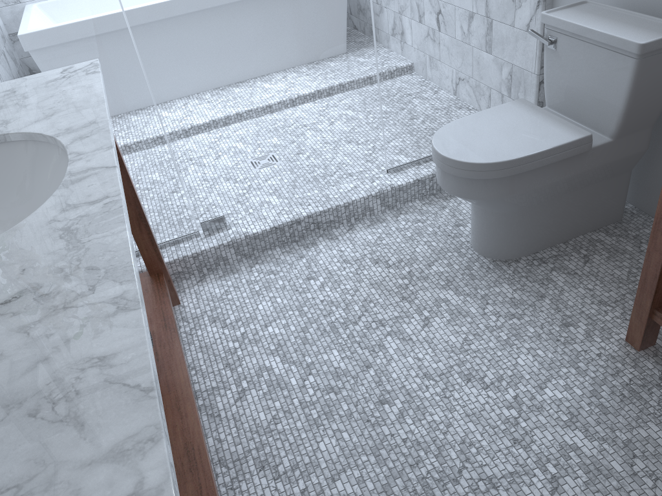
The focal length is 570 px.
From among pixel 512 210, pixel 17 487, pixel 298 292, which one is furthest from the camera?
pixel 298 292

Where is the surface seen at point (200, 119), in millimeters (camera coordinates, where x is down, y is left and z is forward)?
(-1005, 1021, 4492)

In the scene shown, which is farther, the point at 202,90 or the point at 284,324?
the point at 202,90

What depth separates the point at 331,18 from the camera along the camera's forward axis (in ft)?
16.3

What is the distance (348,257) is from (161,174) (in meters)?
2.52

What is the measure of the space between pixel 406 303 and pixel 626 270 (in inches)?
29.5

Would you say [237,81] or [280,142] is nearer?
[280,142]

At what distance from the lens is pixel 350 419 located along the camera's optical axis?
1613 millimetres

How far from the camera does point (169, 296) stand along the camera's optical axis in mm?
1908

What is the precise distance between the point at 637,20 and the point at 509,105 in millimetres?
449

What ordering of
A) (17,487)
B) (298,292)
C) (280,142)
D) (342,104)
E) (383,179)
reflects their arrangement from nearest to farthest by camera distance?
1. (17,487)
2. (298,292)
3. (383,179)
4. (280,142)
5. (342,104)

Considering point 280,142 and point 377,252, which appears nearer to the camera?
point 377,252

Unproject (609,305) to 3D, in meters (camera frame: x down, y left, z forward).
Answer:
(0.18, -0.88, 1.82)

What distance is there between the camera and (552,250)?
6.80 feet

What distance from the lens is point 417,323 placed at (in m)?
1.87

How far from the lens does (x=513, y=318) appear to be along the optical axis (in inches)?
72.1

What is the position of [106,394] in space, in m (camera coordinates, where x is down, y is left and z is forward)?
(0.16, 0.25, 0.64)

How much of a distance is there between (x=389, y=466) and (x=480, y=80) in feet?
13.1

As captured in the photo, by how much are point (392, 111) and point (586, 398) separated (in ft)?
11.3

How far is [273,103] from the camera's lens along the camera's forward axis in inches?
179

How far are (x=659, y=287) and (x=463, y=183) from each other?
0.62 m

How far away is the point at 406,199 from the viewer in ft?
7.95

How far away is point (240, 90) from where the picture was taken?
4.73m
